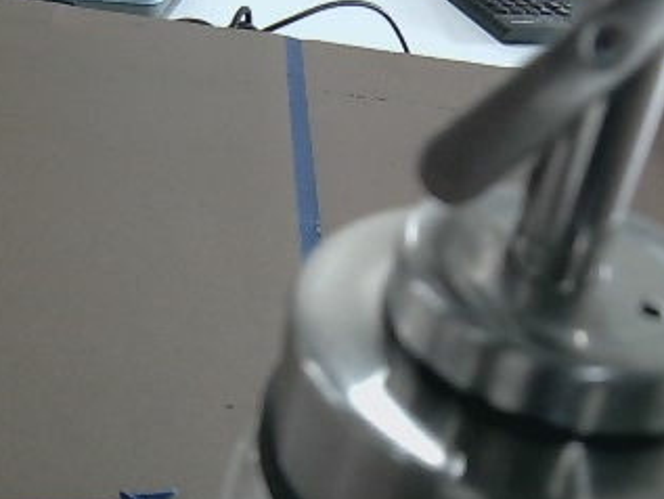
From the lens, the point at (135,22) is about 603 millimetres away.
From the lens, the point at (11,208) is about 403 millimetres away.
From the lens, the point at (487,217) is about 136 millimetres away.
From the lens, the point at (355,273) is about 144 millimetres away.
From the lens, the point at (168,305) is about 365 millimetres away.
